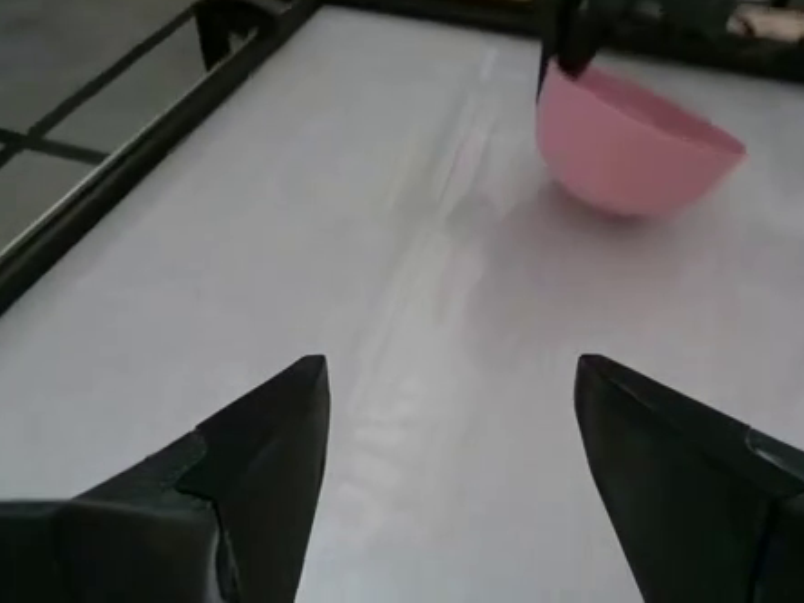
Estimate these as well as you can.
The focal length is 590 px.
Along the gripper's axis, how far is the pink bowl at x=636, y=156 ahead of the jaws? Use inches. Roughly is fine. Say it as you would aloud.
eleven inches
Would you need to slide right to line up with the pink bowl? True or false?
true
